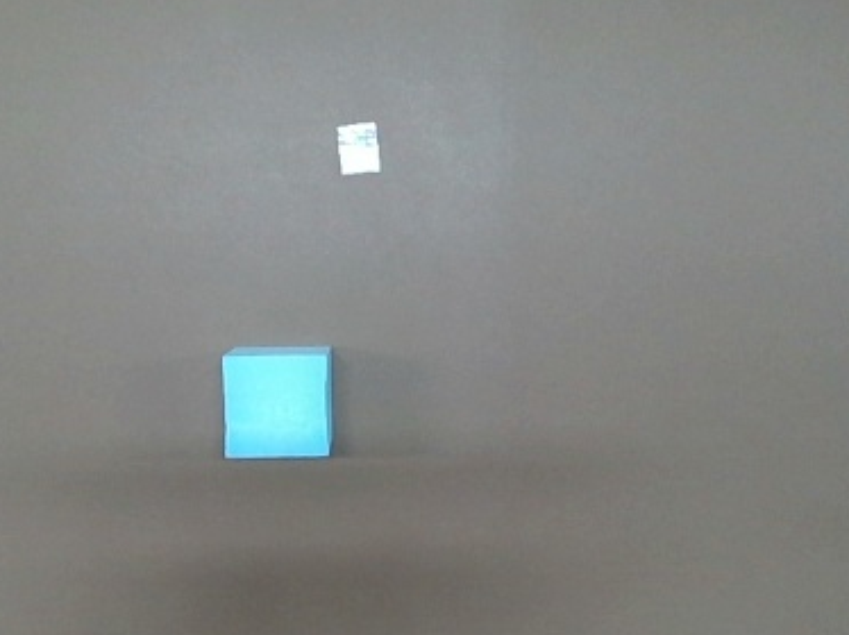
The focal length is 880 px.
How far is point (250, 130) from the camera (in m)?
0.544
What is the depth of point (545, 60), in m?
0.533
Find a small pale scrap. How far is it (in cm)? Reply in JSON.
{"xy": [359, 148], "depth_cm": 54.4}
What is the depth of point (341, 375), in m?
0.563
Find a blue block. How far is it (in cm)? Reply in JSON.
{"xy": [278, 386], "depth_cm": 50.3}
